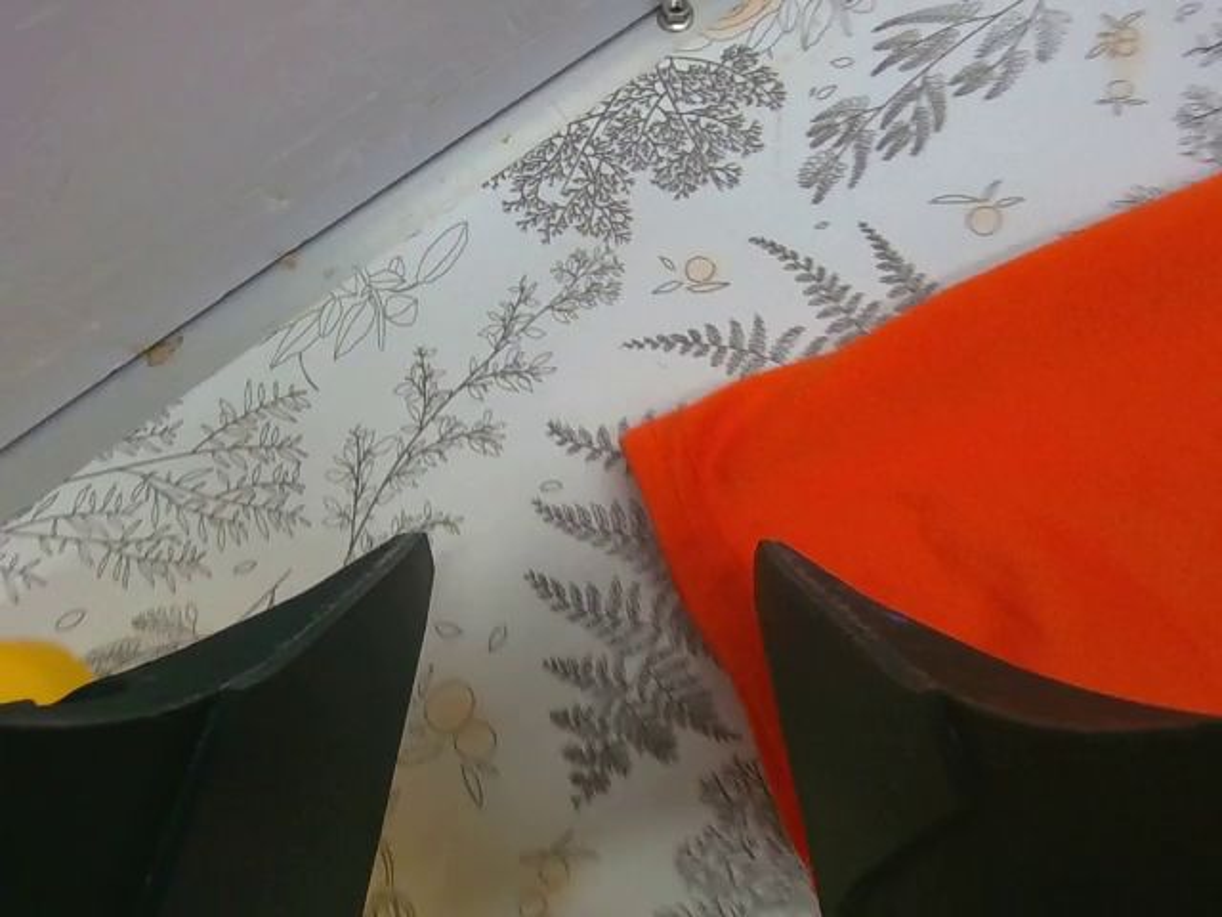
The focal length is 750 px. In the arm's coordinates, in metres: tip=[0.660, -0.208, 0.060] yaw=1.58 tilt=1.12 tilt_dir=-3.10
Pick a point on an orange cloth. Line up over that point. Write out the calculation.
Orange cloth: pixel (999, 463)
Where the gripper would land: (600, 572)
Error right in the picture ≈ 0.093 m
Error up in the picture ≈ 0.023 m
Picture right, in the arm's axes = (cos(yaw), sin(yaw)) = (cos(1.58), sin(1.58)) = (-0.009, 1.000)
Picture up, in the arm's axes = (-sin(yaw), cos(yaw)) = (-1.000, -0.009)
Move = error right × picture right + error up × picture up = 0.093 × (-0.009, 1.000) + 0.023 × (-1.000, -0.009) = (-0.024, 0.093) m
Target = tip + move = (0.660, -0.208) + (-0.024, 0.093) = (0.636, -0.115) m
Distance to move = √((-0.024)² + 0.093²) = 0.096 m
Lined up before the move (within 0.02 m)? 0.096 ≥ 0.02, so no
